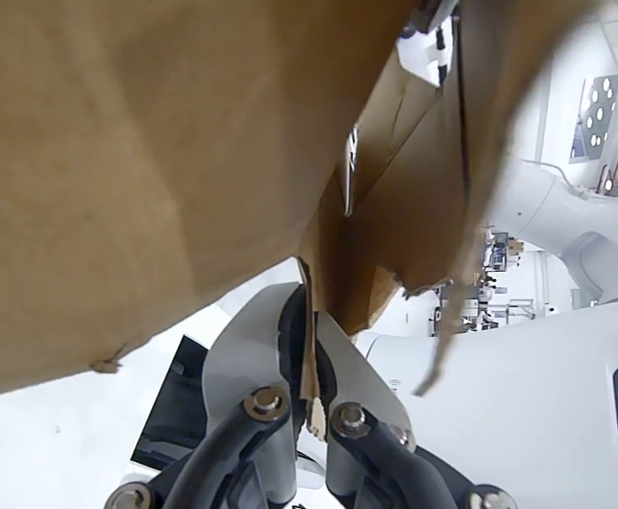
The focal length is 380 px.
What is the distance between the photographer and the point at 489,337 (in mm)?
433

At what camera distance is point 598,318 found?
1.222 ft

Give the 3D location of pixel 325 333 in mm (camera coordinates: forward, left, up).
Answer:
(113, -5, -24)

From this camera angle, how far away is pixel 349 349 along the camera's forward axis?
0.108 metres

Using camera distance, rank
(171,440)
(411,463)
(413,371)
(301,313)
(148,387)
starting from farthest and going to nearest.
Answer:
1. (171,440)
2. (413,371)
3. (148,387)
4. (301,313)
5. (411,463)

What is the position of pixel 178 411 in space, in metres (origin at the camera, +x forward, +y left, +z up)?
(0.857, 0.318, -0.378)

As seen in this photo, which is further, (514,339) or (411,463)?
(514,339)

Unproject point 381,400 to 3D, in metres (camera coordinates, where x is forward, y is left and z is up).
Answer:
(0.091, -0.019, -0.037)

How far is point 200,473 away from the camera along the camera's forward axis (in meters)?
0.068

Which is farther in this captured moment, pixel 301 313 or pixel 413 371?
pixel 413 371

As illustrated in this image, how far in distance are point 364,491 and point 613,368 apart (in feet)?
1.234

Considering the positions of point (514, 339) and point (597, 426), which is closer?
point (597, 426)

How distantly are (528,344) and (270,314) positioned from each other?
383 mm

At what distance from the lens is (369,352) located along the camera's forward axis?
1.553 feet

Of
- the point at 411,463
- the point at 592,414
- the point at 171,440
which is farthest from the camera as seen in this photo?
the point at 171,440

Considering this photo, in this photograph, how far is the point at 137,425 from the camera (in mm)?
362

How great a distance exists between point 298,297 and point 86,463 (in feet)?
1.065

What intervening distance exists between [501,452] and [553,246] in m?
0.297

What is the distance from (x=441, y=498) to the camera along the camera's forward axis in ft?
0.209

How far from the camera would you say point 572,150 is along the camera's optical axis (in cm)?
564.7

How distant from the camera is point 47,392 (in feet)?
0.960

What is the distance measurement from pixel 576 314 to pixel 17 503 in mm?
554

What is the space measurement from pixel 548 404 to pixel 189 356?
799 mm
